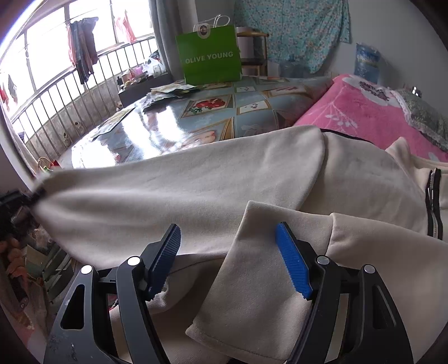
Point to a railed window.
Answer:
(56, 92)

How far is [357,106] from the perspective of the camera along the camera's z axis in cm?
29.0

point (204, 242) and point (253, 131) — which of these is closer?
point (204, 242)

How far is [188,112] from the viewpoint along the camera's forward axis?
0.41 meters

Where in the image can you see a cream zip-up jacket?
[350,179]

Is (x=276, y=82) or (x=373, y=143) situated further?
(x=276, y=82)

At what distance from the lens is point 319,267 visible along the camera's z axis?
2.66 inches

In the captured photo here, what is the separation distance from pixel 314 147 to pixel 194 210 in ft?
0.49

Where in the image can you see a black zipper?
(433, 202)

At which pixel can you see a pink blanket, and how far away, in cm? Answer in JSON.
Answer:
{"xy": [364, 112], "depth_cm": 27.3}

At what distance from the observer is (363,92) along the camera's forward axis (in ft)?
1.14

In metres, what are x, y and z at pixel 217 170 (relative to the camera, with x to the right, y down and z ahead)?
(-0.011, -0.015, 0.193)

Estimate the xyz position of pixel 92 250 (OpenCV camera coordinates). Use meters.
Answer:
(-0.148, 0.073, 0.136)

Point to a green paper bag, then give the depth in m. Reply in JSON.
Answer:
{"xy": [210, 56], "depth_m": 0.516}

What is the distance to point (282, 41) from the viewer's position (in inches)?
53.77

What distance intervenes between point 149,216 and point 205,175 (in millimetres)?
75

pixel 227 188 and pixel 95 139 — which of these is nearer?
pixel 227 188

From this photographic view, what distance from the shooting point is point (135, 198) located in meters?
0.17

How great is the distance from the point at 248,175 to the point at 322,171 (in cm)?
8.1

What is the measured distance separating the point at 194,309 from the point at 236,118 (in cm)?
31.0

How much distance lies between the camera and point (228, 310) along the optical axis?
92 millimetres

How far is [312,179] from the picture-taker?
0.504 ft
